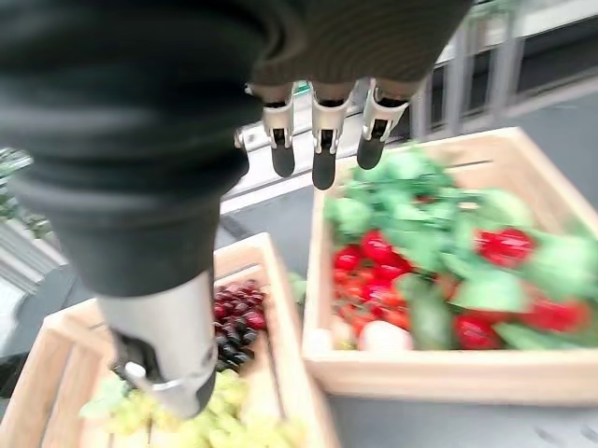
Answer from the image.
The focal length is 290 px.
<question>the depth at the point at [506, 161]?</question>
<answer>The point at [506, 161] sits about 18.4 inches away.</answer>
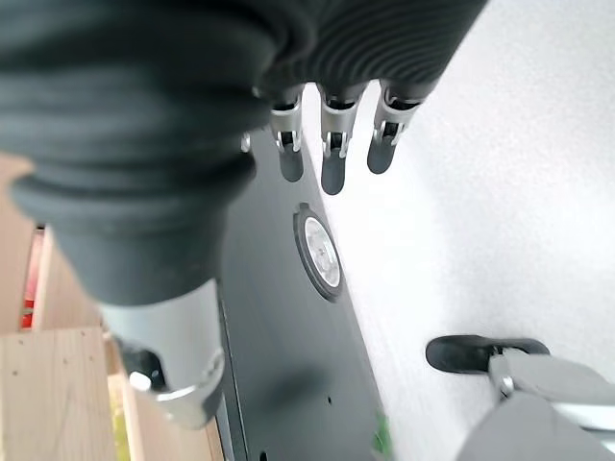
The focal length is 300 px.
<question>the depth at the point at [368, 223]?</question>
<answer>The point at [368, 223] sits about 25.8 inches away.</answer>
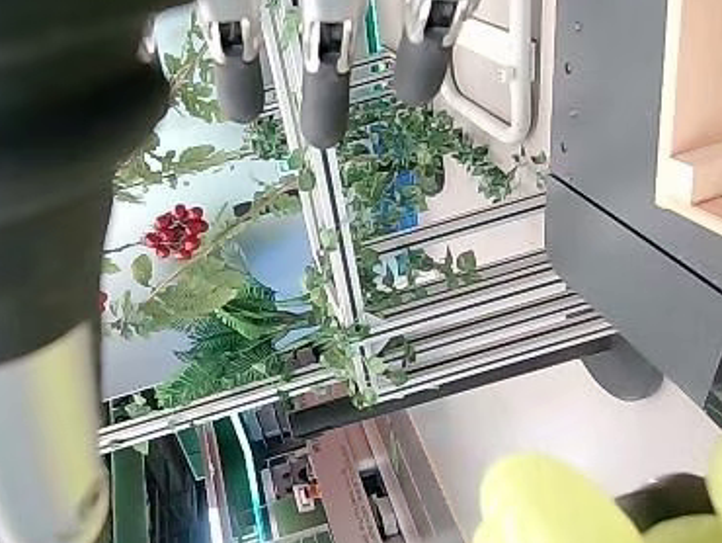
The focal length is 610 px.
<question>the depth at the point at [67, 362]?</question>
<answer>The point at [67, 362] sits about 2.6 inches away.</answer>
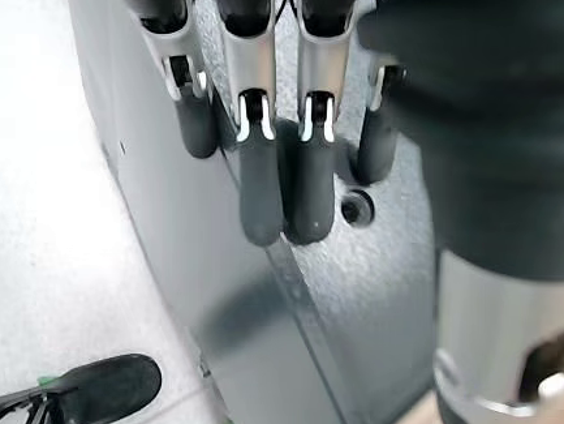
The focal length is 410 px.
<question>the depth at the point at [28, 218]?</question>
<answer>The point at [28, 218] sits about 19.7 inches away.</answer>
